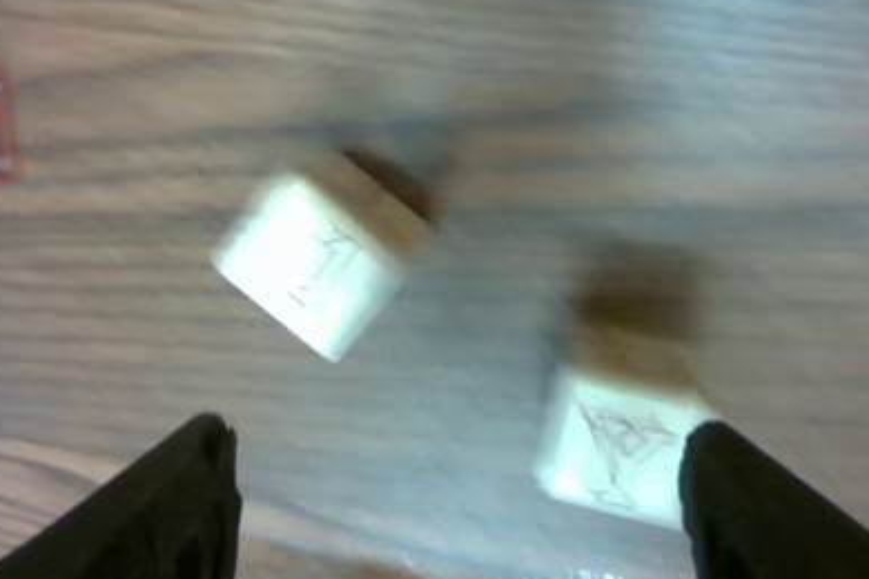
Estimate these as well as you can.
How much reach is still needed along the approach axis to get level with the cream cube seen at (629, 408) in centimetres? No need to be exact. Roughly 4 centimetres.
Please report the left/right offset of the cream cube seen at (629, 408) from the gripper. (Unit: centimetres) No need to be exact. About 3 centimetres to the right.
